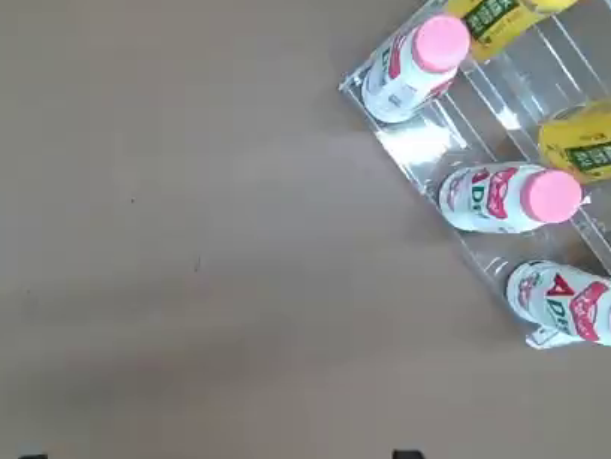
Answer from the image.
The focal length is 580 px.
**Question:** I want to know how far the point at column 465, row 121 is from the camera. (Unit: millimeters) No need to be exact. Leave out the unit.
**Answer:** 622

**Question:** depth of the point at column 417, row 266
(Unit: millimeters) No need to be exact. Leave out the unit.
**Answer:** 634

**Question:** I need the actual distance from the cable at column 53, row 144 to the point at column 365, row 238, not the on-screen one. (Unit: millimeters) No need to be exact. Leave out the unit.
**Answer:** Can't see any cable

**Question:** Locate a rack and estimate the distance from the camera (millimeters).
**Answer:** column 601, row 74, 585 mm

